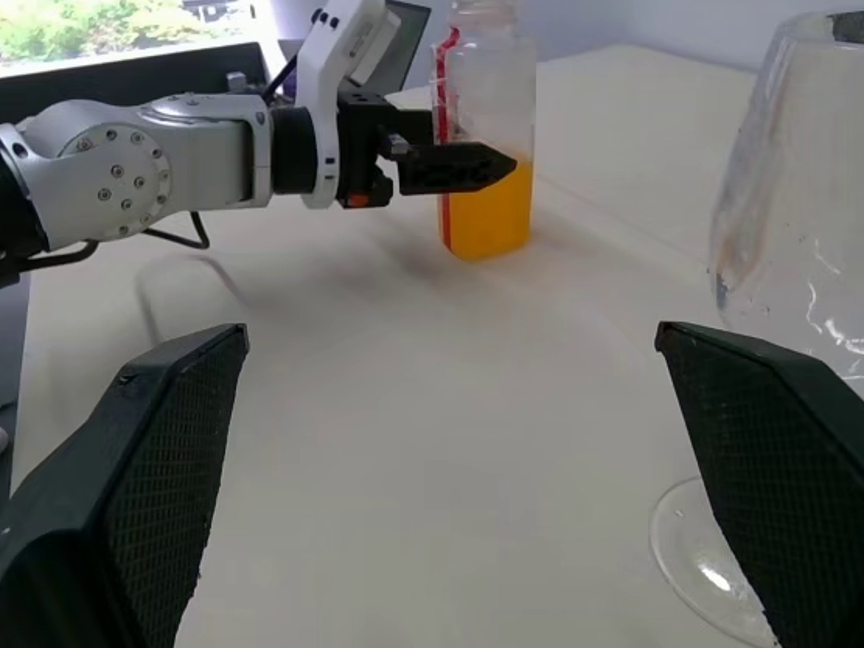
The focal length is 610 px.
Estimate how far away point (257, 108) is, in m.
0.318
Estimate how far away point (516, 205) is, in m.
0.388
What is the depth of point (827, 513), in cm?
6.4
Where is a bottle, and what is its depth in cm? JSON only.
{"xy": [484, 84], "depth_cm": 33.9}
